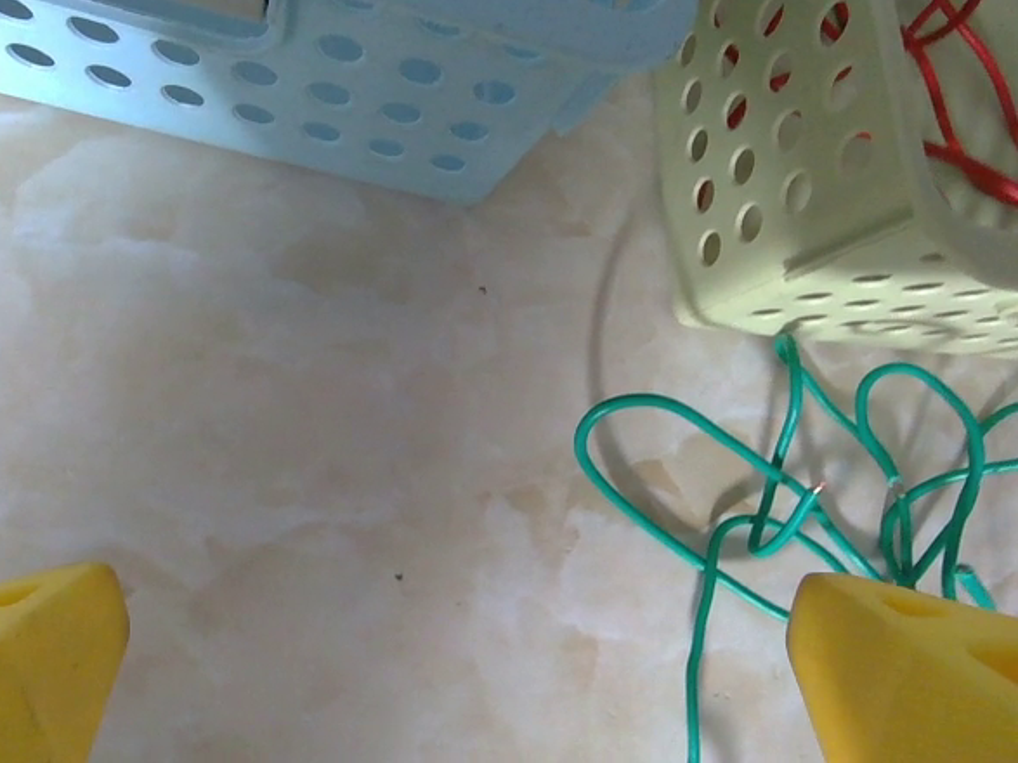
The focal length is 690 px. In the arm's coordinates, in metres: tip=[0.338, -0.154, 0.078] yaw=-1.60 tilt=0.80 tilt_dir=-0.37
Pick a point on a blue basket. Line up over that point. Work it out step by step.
Blue basket: pixel (411, 63)
Spot straight below the gripper: (363, 585)
Gap right in the picture ~ -0.007 m (measured parallel to the ground, though from here the point appears right of the landing spot)
Gap up in the picture ~ 0.092 m
Picture right, in the arm's axes = (cos(yaw), sin(yaw)) = (cos(-1.60), sin(-1.60)) = (-0.029, -1.000)
Picture up, in the arm's axes = (-sin(yaw), cos(yaw)) = (1.000, -0.029)
Move = gap right * picture right + gap up * picture up = -0.007 * (-0.029, -1.000) + 0.092 * (1.000, -0.029) = (0.092, 0.004) m
Target = tip + move = (0.338, -0.154) + (0.092, 0.004) = (0.430, -0.150) m
Length of the move = sqrt(0.092**2 + 0.004**2) = 0.092 m
Lined up to begin with (within 0.02 m)? 0.092 >= 0.02, so no
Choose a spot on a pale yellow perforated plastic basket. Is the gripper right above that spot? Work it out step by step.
Pale yellow perforated plastic basket: pixel (815, 224)
Spot straight below the gripper: (363, 585)
Gap right in the picture ~ 0.080 m
Gap up in the picture ~ 0.073 m
Picture right, in the arm's axes = (cos(yaw), sin(yaw)) = (cos(-1.60), sin(-1.60)) = (-0.029, -1.000)
Picture up, in the arm's axes = (-sin(yaw), cos(yaw)) = (1.000, -0.029)
Move = gap right * picture right + gap up * picture up = 0.080 * (-0.029, -1.000) + 0.073 * (1.000, -0.029) = (0.071, -0.082) m
Target = tip + move = (0.338, -0.154) + (0.071, -0.082) = (0.409, -0.236) m
Length of the move = sqrt(0.071**2 + (-0.082)**2) = 0.108 m
Lined up (within 0.02 m)? 0.108 >= 0.02, so no
